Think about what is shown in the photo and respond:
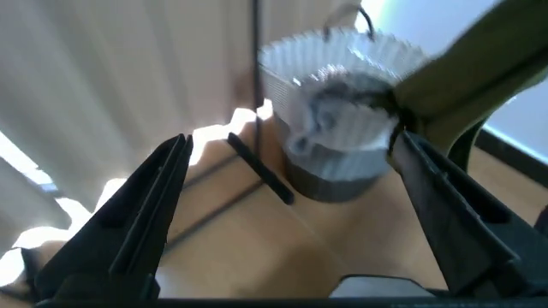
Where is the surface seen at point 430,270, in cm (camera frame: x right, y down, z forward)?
(49.1, 36.4, 85.8)

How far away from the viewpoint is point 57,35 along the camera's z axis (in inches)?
21.90

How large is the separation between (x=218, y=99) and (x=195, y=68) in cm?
16.6

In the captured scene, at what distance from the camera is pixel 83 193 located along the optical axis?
0.83 m

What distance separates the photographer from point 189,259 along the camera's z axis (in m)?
0.84

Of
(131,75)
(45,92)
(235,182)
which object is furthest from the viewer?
(235,182)

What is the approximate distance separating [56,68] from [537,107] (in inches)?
58.33

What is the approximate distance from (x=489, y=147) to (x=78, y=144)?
1.49 metres

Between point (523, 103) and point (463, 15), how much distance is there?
1.307 feet

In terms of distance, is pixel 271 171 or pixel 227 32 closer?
pixel 227 32

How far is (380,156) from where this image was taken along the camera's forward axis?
776 millimetres

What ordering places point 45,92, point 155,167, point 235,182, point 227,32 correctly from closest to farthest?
point 155,167
point 45,92
point 227,32
point 235,182

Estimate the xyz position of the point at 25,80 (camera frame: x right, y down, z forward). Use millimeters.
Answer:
(-523, -155, 584)

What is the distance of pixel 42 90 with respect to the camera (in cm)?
61.1

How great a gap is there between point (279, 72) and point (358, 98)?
309mm

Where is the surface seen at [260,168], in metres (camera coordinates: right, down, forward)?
(-0.042, 0.052, 1.024)

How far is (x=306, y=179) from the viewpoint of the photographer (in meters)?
0.90

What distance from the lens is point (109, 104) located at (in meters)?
0.73

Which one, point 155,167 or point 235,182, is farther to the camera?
point 235,182

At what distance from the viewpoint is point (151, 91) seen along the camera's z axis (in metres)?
0.79

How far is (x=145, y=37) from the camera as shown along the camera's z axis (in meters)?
0.68

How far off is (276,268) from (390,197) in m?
0.48

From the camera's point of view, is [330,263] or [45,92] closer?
[45,92]
